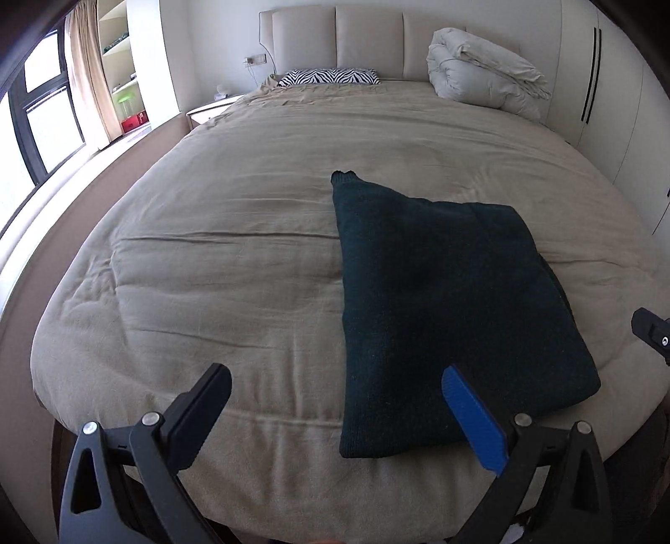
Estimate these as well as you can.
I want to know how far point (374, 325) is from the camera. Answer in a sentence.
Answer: The distance between the lens and point (374, 325) is 16.3 centimetres.
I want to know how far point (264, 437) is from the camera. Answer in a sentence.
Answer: The distance between the lens and point (264, 437) is 15.1 centimetres.
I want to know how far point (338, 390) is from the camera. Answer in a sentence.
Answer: The distance between the lens and point (338, 390) is 17.3 centimetres.
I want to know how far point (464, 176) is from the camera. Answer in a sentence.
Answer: The distance between the lens and point (464, 176) is 37.6 centimetres.
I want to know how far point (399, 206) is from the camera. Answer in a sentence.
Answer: The distance between the lens and point (399, 206) is 24.0 centimetres.
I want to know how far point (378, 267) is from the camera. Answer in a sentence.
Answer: The distance between the lens and point (378, 267) is 18.8 centimetres.
